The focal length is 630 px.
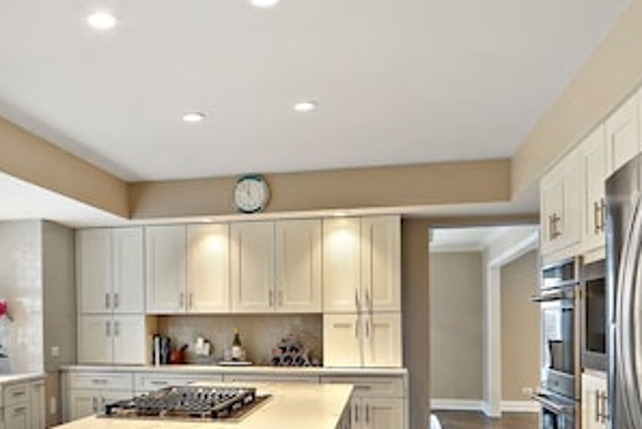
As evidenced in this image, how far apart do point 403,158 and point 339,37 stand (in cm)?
224

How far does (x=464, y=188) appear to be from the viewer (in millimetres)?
5102

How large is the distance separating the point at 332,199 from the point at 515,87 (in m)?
1.95

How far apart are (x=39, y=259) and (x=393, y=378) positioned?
3.00m

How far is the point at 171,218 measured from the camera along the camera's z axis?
17.5ft

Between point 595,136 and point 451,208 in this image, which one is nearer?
point 595,136

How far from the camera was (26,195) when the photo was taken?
4.04 metres

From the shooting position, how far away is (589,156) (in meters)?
3.29

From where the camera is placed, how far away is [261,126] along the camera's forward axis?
4006 mm

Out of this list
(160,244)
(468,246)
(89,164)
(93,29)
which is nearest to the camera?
(93,29)

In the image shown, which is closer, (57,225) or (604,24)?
(604,24)

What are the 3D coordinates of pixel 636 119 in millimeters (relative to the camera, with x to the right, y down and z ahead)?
(1164, -333, 2710)

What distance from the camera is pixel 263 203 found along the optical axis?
5.24 meters

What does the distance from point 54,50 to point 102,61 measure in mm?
221

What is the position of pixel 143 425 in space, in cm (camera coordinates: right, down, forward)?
(-70, 83, 235)

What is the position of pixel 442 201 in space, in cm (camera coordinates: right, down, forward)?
(89, -7, 511)

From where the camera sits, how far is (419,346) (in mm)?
5589

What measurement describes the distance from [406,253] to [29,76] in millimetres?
3566

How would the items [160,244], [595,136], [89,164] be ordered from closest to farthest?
[595,136] → [89,164] → [160,244]

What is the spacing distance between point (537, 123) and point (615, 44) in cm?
132

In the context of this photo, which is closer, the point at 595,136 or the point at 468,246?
the point at 595,136

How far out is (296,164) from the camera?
503cm

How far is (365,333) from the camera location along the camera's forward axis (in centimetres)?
518
